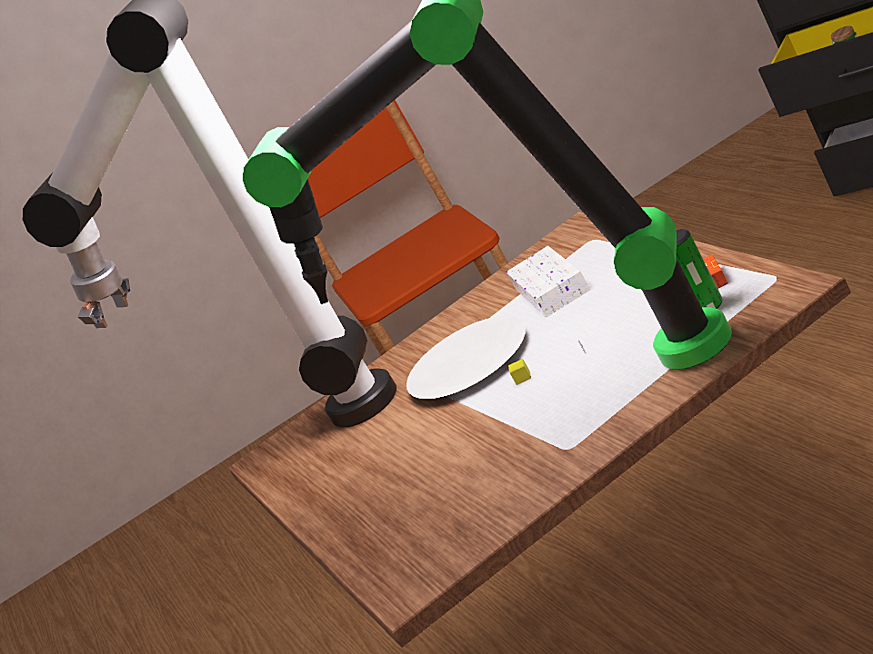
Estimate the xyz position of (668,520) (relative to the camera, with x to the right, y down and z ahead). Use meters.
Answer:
(0.517, 0.432, 3.311)

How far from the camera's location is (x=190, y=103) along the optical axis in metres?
2.38

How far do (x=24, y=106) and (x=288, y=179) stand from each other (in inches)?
95.53

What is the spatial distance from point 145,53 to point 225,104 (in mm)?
2184

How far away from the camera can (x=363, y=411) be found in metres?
2.60

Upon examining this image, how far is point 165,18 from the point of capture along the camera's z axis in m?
2.33

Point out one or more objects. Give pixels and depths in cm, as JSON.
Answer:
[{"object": "block", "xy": [519, 371], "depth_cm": 242.3}, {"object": "box", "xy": [547, 281], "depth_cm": 261.4}]

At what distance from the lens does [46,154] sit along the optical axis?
14.394ft

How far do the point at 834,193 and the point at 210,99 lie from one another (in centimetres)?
232.4

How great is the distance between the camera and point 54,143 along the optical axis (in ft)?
14.38

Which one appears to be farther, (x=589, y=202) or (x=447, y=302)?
(x=447, y=302)

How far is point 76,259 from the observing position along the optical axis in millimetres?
2555

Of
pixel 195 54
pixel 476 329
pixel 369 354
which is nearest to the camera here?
pixel 476 329

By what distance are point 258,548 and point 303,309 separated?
70.24 inches

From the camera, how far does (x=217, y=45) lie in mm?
4434

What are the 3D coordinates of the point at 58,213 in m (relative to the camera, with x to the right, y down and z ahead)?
(-0.630, -0.189, 2.479)

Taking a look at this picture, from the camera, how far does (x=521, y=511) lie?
210.3 centimetres

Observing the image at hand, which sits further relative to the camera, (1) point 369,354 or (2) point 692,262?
(1) point 369,354
